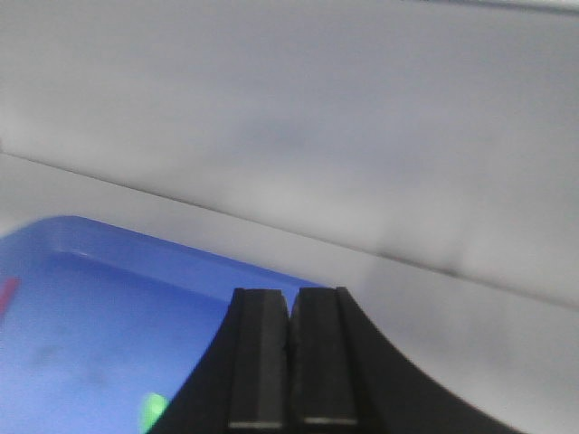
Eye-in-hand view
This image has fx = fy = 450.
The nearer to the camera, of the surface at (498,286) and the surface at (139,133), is the surface at (498,286).
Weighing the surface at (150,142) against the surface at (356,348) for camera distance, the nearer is the surface at (356,348).
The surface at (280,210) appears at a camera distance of 21.0 inches.
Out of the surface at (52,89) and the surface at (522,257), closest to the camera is the surface at (522,257).
